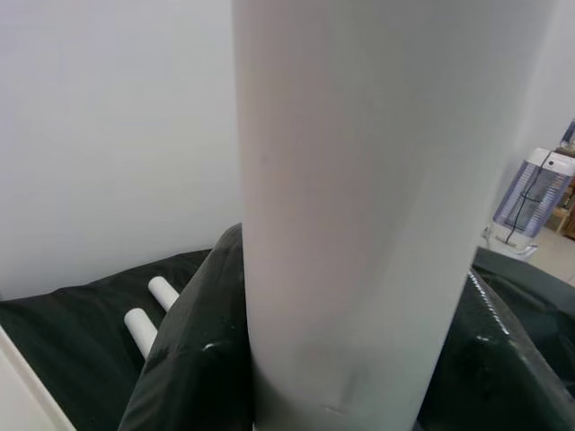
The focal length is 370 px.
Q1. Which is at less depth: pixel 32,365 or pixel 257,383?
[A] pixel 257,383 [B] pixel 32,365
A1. A

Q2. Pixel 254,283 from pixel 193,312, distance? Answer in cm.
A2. 1.2 centimeters

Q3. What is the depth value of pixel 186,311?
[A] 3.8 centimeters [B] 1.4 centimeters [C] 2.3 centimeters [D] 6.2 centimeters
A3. D

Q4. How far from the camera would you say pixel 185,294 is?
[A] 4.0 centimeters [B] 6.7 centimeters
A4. B

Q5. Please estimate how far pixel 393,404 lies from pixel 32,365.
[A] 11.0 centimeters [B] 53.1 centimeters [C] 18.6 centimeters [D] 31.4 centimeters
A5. B

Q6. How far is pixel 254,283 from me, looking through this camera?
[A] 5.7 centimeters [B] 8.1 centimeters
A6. A

